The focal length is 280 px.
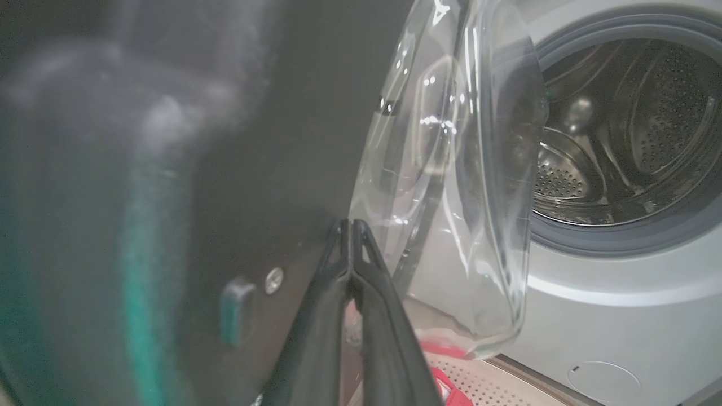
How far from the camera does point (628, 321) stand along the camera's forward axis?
0.410 m

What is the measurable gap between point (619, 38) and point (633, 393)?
1.892ft

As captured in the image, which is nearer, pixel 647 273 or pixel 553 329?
pixel 647 273

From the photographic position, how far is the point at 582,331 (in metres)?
0.455

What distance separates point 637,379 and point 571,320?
0.150 m

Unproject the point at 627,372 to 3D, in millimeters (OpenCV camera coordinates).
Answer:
(454, 304, 441)

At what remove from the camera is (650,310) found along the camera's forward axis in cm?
38.8

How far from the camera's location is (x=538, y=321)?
0.494 metres

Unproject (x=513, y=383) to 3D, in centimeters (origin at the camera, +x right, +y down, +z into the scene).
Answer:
(24.2, 30.1, 42.8)

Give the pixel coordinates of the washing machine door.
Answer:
[452, 169]

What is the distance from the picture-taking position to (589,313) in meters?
0.438

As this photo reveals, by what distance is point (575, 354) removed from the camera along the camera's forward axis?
1.582 ft

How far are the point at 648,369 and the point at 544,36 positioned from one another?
1.794ft

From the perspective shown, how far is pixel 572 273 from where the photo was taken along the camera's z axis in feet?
1.460

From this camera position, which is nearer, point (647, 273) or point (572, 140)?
point (647, 273)

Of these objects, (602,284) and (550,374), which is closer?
(602,284)

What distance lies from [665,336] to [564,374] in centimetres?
19.2

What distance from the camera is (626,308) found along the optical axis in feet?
1.331
